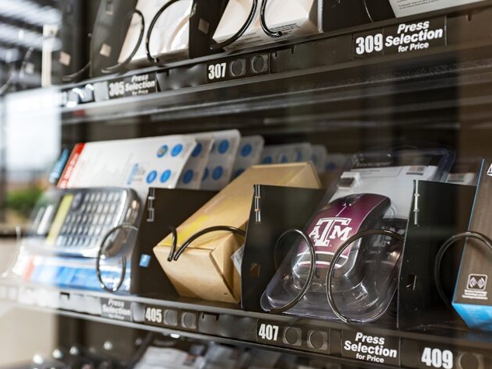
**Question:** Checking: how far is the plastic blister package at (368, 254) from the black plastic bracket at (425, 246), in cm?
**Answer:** About 6.8 centimetres.

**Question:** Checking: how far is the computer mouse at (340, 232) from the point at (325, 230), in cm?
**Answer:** About 1.7 centimetres.

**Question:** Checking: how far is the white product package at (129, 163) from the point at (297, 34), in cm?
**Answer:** About 32.3 centimetres.

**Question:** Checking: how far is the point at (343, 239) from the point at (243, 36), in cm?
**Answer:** About 20.0 centimetres.

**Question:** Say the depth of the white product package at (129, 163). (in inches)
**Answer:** About 41.2 inches.

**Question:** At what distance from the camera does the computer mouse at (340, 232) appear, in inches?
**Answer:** About 31.7 inches.

